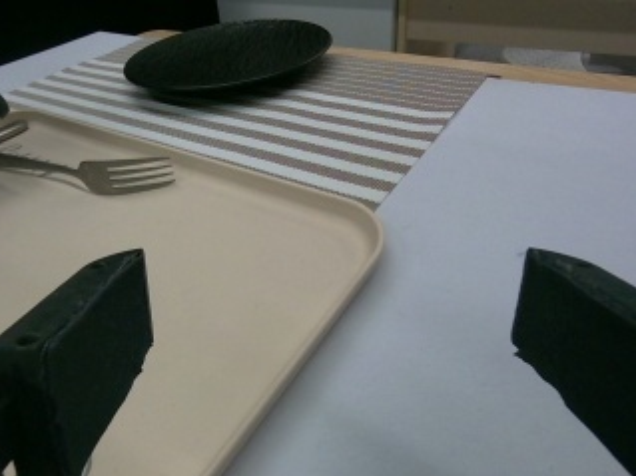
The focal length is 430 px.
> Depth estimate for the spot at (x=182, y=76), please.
roughly 16.4 inches
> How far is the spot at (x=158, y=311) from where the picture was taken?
roughly 7.8 inches
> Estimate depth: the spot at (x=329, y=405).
roughly 6.3 inches
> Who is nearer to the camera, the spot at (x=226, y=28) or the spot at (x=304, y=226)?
the spot at (x=304, y=226)
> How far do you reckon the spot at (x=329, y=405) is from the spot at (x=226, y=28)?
roughly 18.5 inches
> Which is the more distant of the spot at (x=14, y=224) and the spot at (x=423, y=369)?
the spot at (x=14, y=224)
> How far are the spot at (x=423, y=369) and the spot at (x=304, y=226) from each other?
roughly 4.0 inches
